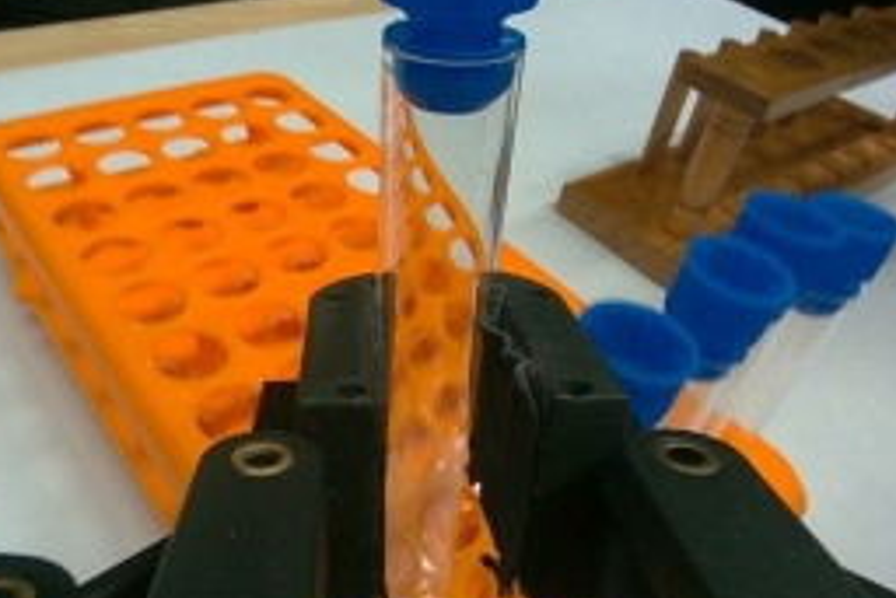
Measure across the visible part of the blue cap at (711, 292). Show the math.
Real size ≈ 1.5 cm
Opposite edges: (683, 267), (757, 335)
Size in the image = √((757 - 683)² + (335 - 267)²) = 100 px
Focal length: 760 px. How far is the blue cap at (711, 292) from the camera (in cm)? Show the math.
Distance from the camera = focal length · real size / size in the image = 760 · 1.5 / 100 = 11.4 cm
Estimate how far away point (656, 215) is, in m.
0.324
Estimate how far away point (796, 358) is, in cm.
15.4
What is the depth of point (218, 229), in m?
0.227
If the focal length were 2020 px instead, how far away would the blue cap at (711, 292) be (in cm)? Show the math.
Distance from the camera = focal length · real size / size in the image = 2020 · 1.5 / 100 = 30.3 cm
